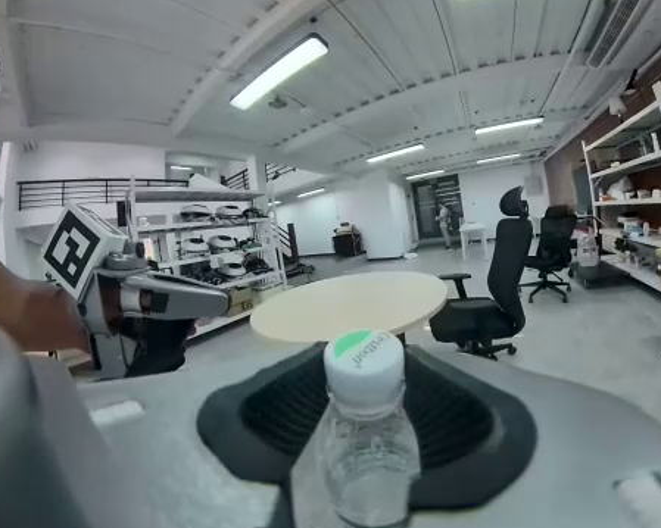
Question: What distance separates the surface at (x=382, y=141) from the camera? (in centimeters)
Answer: 384.0 cm

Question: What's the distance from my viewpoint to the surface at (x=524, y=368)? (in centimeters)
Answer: 101.3 cm

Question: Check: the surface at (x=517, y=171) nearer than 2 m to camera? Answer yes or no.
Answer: No

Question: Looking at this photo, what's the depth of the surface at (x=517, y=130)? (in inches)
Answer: 119.4 in

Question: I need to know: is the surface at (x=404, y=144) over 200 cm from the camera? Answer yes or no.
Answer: Yes

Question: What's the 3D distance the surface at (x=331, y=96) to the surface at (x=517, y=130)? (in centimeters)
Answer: 385.3 cm

